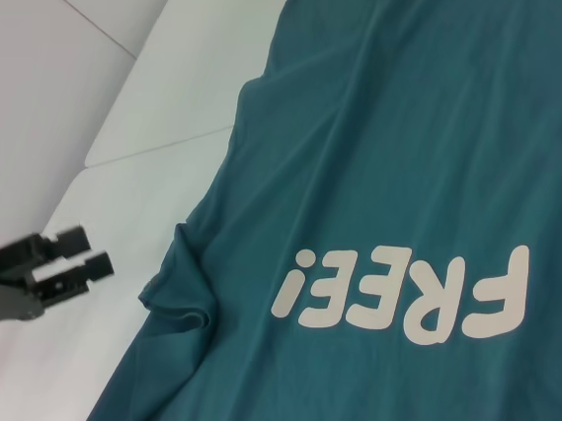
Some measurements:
Measure how far the surface at <288, 416> and the surface at <299, 377> are from each other. Measure in meters.
0.023 m
Next: depth of the surface at <101, 123> minus depth of the surface at <288, 416>. Measure in meters.
0.584 m
I want to know how far the surface at <393, 153> is from the camera. Measure in meters.
0.405 m
Let me know the depth of the surface at <299, 377>. Measure in meters.
0.358 m
